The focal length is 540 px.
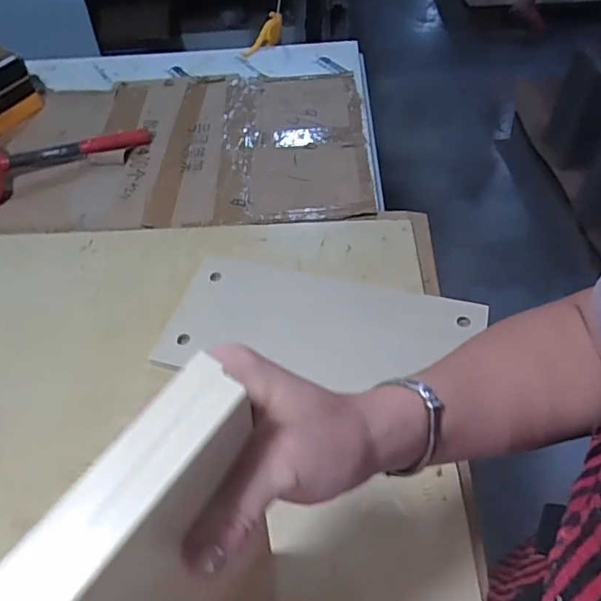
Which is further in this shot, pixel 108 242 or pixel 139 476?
pixel 108 242

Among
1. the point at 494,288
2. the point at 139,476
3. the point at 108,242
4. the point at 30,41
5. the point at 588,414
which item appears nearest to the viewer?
the point at 139,476

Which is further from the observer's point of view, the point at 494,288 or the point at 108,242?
the point at 494,288

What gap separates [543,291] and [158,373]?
5.733 feet

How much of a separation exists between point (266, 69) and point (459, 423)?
2.855ft

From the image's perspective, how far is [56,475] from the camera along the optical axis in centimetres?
55.9

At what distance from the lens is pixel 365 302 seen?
0.641 meters

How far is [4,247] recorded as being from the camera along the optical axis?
2.395 ft

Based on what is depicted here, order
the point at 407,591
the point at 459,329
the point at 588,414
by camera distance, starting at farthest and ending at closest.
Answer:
the point at 459,329
the point at 407,591
the point at 588,414

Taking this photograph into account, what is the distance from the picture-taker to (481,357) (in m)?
0.334

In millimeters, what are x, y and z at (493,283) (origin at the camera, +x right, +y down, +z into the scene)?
(696, -65, 1969)

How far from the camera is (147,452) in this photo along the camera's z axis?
180mm

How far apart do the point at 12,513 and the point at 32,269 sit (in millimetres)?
310

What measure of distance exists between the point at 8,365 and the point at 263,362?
19.44 inches

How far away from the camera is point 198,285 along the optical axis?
0.664 metres

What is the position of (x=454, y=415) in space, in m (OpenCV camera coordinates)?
(0.082, 0.060, 0.293)

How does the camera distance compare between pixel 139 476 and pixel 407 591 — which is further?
pixel 407 591

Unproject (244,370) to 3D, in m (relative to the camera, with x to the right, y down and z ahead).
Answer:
(-0.025, 0.030, 0.240)

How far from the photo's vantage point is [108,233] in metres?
0.753

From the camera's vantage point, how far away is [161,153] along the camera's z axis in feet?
2.883

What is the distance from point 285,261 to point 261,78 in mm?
458

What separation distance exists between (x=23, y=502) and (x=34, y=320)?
21.8 cm

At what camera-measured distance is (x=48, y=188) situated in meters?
0.825
